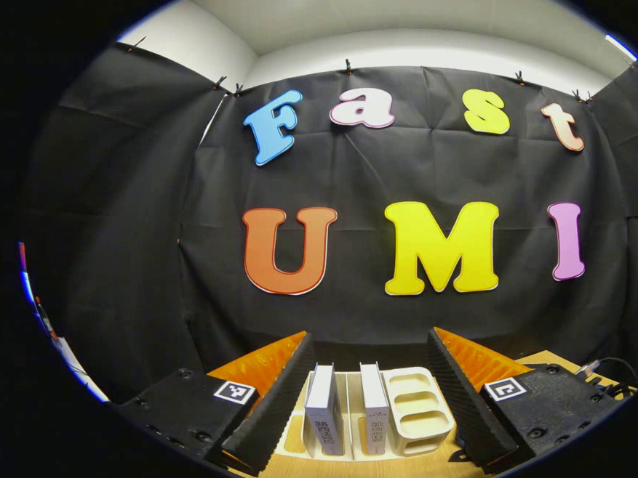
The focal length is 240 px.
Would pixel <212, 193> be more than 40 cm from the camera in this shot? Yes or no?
yes

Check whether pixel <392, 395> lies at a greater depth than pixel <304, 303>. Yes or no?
no

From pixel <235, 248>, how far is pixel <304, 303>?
approximately 28.0 cm

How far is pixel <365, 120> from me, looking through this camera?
approximately 67.0 cm

